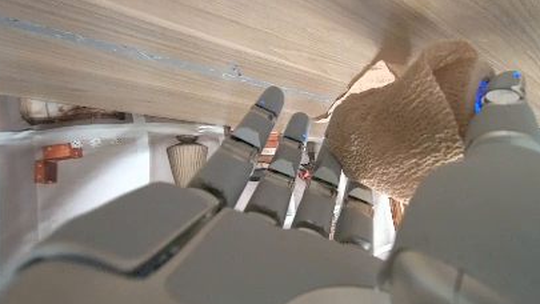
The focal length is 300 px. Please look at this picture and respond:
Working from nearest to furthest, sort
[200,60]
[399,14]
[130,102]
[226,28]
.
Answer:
[399,14]
[226,28]
[200,60]
[130,102]

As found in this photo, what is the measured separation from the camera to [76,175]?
551 mm

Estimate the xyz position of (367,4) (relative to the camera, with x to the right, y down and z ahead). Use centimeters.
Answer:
(8.4, -11.7, 24.5)

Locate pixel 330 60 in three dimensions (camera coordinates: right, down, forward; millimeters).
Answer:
(74, -101, 351)

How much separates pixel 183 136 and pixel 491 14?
21.37 inches

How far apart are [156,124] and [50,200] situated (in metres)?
0.185

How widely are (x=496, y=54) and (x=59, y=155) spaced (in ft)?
2.109

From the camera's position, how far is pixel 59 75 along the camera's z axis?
1.420ft

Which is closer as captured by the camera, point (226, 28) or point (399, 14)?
point (399, 14)

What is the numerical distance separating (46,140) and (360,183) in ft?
1.816

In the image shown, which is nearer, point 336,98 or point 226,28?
point 226,28

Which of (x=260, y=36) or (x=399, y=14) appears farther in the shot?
(x=260, y=36)

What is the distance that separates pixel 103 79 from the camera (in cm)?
44.1

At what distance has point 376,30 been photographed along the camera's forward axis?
0.281 metres

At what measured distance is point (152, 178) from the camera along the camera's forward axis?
604 mm

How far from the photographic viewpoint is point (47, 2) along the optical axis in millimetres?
280

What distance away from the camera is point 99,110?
1.893ft

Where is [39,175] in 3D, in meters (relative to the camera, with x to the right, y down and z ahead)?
(-0.334, 0.034, 0.534)

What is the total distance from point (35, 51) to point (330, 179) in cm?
36.5

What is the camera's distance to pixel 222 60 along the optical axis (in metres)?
0.367

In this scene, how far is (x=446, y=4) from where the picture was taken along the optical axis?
234mm

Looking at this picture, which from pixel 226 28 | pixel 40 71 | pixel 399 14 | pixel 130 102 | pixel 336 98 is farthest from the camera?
pixel 130 102

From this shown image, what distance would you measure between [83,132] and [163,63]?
0.847 ft
